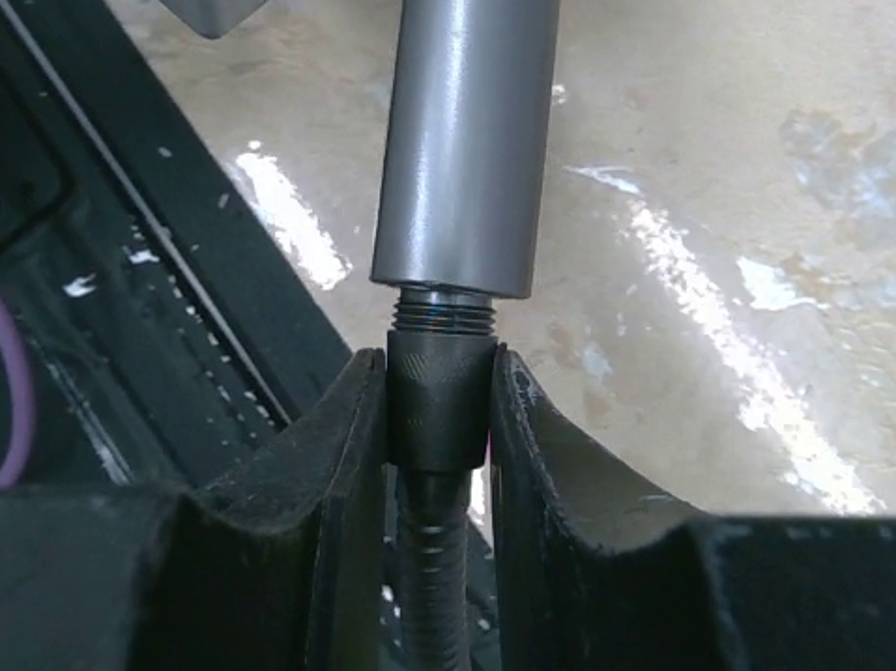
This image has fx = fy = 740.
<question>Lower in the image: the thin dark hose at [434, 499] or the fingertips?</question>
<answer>The thin dark hose at [434, 499].</answer>
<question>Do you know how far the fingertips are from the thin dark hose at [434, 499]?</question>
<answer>0.028 m.</answer>
